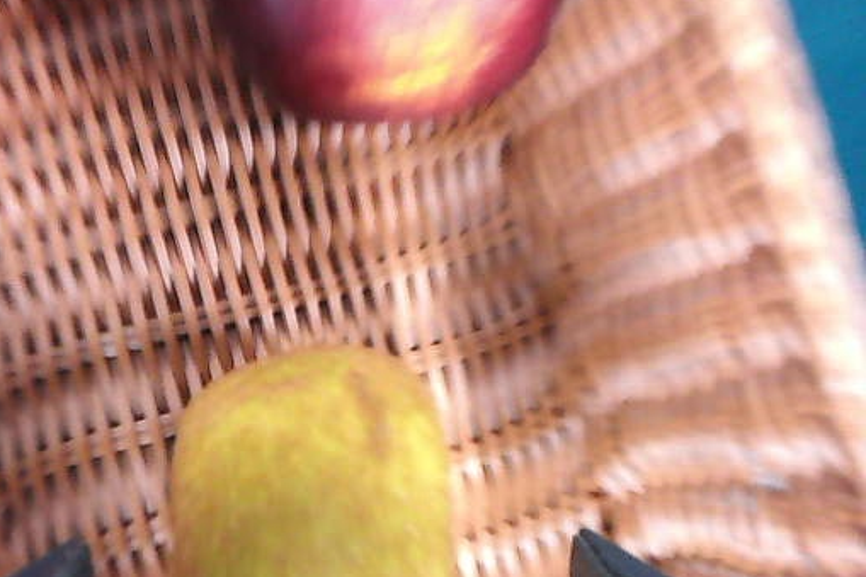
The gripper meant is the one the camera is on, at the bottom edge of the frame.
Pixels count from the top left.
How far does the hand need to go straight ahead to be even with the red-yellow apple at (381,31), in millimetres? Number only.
41
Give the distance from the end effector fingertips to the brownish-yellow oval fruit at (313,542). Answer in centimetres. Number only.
0.5
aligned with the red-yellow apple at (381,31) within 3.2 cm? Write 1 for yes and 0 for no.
0
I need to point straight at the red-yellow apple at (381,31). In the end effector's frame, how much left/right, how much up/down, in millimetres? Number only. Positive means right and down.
(7, -79)
